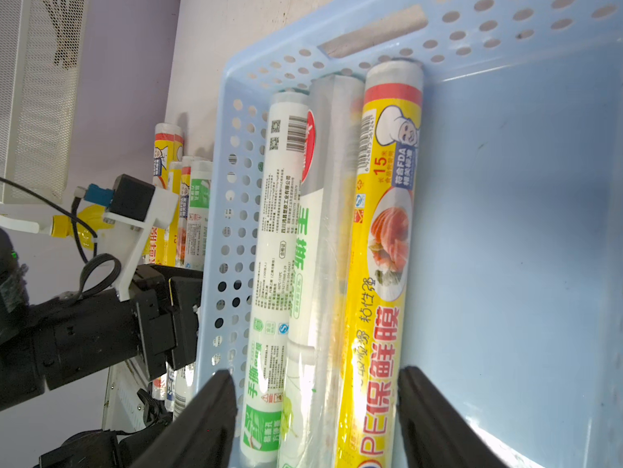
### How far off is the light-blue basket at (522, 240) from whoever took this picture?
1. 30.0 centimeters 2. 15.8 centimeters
2

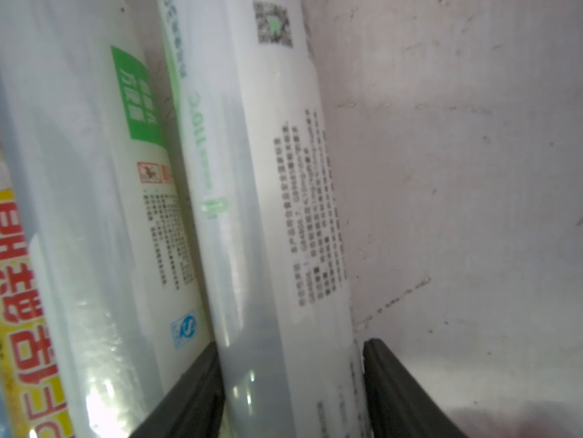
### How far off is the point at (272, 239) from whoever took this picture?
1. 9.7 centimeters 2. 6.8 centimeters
2

